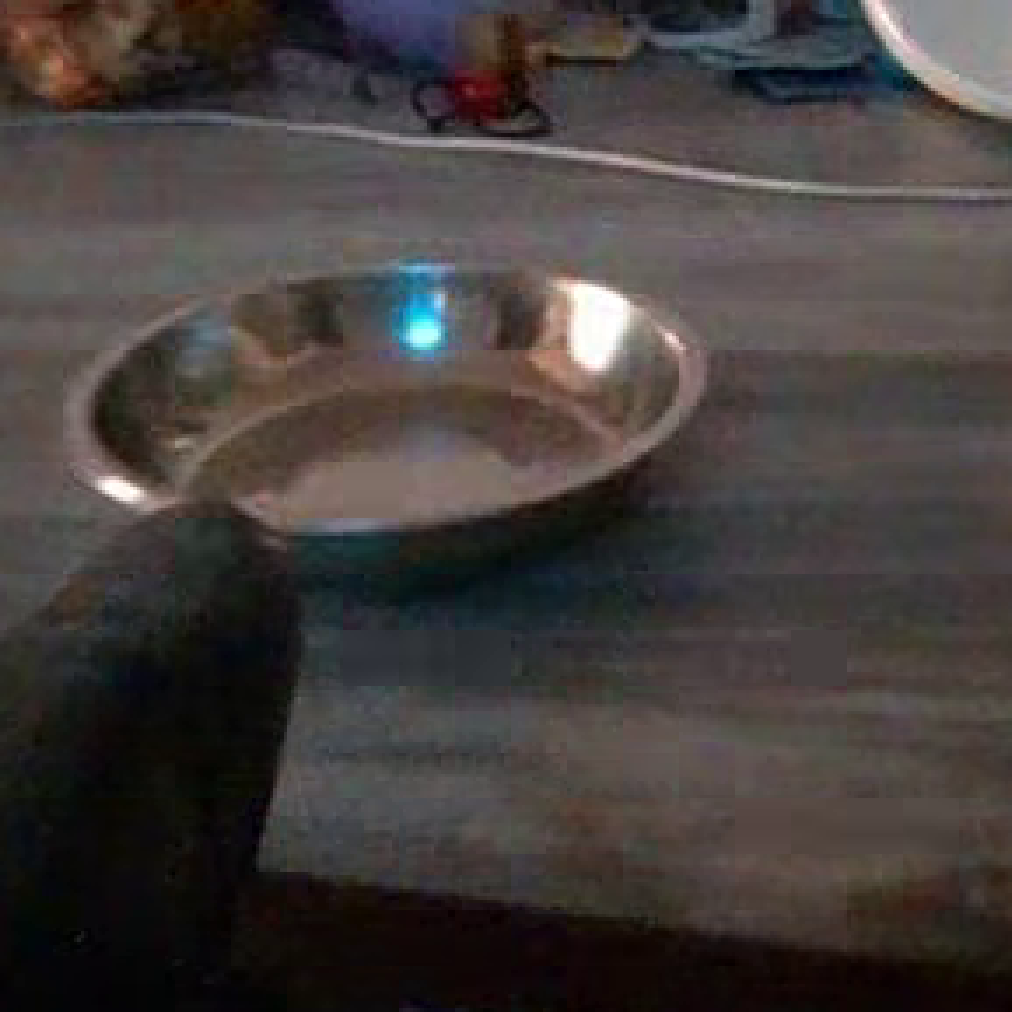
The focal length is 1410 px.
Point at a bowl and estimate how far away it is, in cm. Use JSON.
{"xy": [418, 414], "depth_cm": 34.6}
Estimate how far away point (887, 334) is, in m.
0.395
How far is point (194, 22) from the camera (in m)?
0.636
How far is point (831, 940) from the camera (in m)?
0.211
